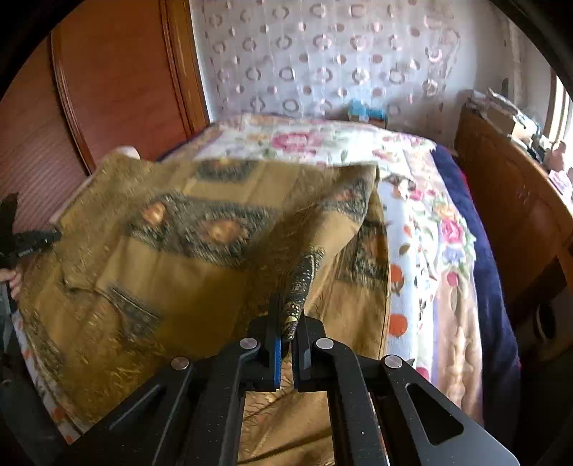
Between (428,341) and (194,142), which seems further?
(194,142)

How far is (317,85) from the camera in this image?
1572 mm

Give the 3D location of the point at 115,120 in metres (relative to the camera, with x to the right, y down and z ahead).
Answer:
(-0.751, -0.568, 0.686)

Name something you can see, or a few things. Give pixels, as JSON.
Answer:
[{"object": "floral bedspread", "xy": [423, 229]}]

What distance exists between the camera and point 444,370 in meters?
0.361

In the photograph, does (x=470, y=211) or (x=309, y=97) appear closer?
(x=470, y=211)

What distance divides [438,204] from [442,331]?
1.662 feet

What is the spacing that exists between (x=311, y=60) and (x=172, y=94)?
1.186 metres

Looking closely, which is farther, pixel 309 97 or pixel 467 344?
pixel 309 97

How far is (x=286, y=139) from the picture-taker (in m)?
1.195

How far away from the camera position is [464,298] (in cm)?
45.0

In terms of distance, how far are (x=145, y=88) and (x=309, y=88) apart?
54.08 inches

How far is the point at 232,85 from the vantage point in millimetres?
1718

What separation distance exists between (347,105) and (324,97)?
21.9 cm

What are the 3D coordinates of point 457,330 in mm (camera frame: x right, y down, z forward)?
(420, 198, 405)

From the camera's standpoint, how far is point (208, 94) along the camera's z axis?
5.994 feet

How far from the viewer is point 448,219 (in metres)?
0.640

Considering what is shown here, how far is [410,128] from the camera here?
1.590 meters
